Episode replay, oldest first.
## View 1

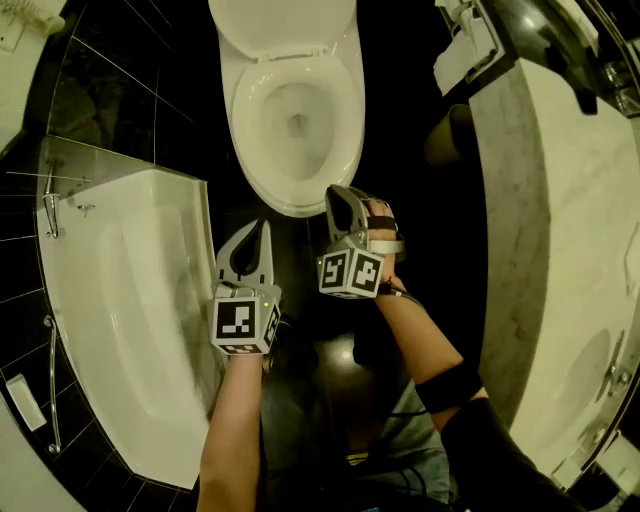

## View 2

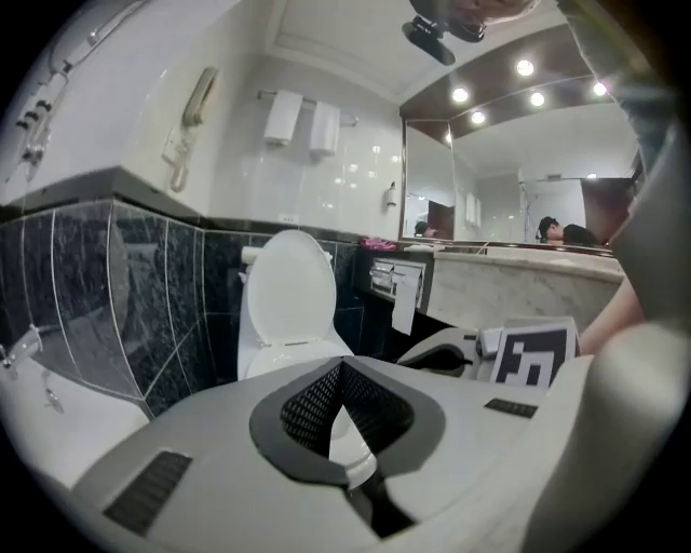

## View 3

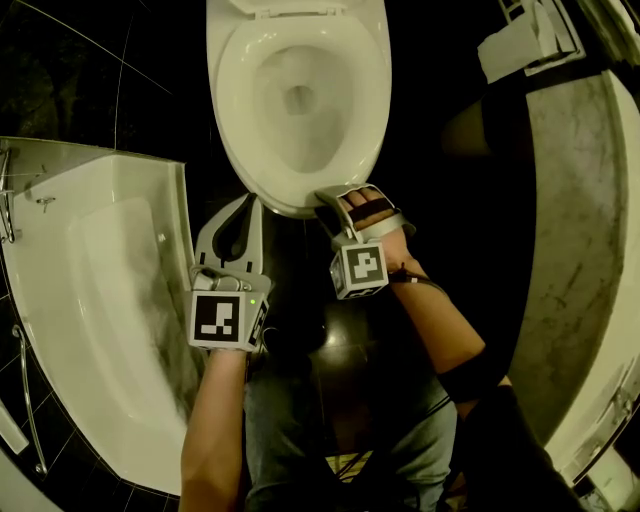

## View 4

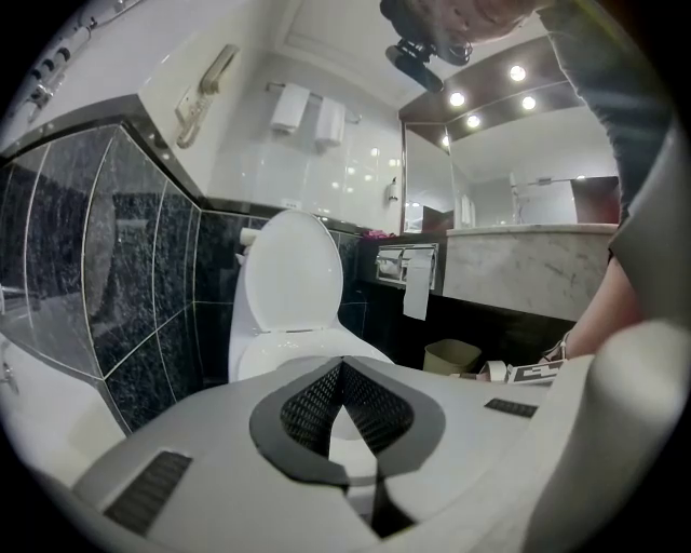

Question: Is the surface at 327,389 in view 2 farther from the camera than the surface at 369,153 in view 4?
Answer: no

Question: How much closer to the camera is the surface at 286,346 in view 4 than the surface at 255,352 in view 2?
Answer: 75 millimetres

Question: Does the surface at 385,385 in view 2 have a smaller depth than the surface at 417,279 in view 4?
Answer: yes

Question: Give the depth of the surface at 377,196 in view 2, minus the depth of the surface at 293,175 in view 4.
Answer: 268 millimetres

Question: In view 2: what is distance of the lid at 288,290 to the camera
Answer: 623 millimetres

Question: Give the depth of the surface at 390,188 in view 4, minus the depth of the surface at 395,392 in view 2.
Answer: 944 millimetres

